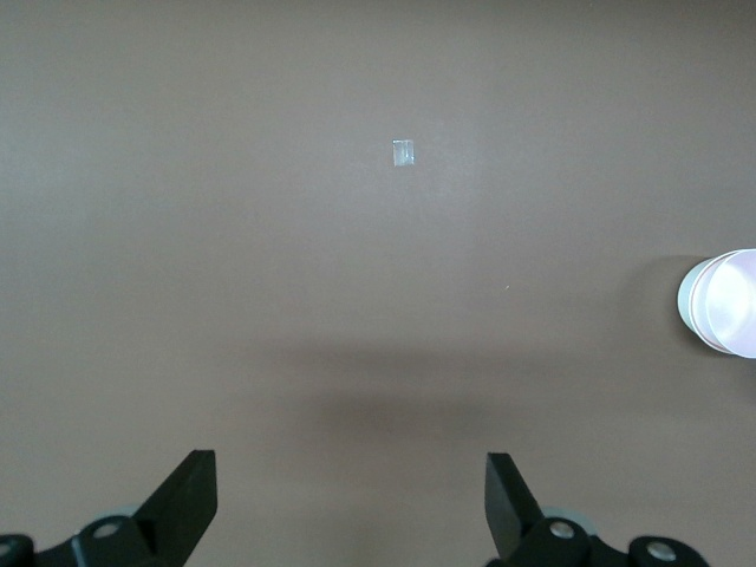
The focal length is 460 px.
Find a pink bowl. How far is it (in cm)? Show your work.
Location: (722, 302)
Endpoints: (716, 258), (716, 350)
Size in pixels = 350 - 258 = 92 px
Real size ≈ 10.3 cm
Distance from the camera = focal length · real size / size in pixels = 460 · 10.3 / 92 = 51.5 cm
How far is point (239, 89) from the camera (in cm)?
55.8
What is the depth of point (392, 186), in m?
0.56
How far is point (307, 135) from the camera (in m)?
0.56
